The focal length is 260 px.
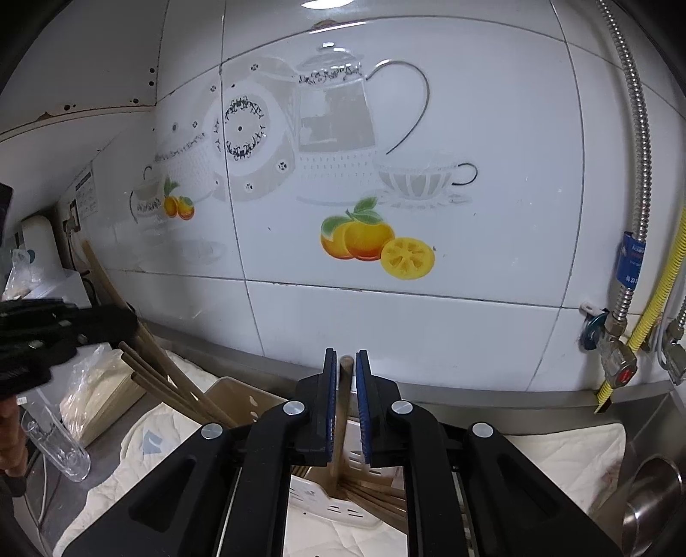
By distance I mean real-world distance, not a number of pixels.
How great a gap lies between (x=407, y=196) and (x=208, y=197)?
209mm

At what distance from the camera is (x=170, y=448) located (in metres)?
0.283

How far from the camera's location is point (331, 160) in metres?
0.198

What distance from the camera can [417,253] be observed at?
212 millimetres

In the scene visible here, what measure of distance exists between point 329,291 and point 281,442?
0.197m

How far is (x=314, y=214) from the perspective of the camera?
22.5cm

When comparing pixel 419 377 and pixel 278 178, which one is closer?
pixel 278 178

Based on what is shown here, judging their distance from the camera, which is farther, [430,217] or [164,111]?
[164,111]

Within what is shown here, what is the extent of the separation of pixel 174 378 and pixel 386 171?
237 millimetres

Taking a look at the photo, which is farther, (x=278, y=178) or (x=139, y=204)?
(x=139, y=204)

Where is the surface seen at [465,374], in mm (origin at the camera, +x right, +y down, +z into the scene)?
(131, 88, 248)

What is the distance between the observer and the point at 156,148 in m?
0.243

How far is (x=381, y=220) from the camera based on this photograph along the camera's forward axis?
0.209m

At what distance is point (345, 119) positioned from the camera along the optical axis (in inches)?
7.01

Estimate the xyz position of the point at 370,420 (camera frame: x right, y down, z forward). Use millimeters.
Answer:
(9, 42, 77)

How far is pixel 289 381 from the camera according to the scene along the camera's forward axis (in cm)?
29.6

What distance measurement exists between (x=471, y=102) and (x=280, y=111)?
0.159 metres

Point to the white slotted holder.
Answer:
[339, 508]
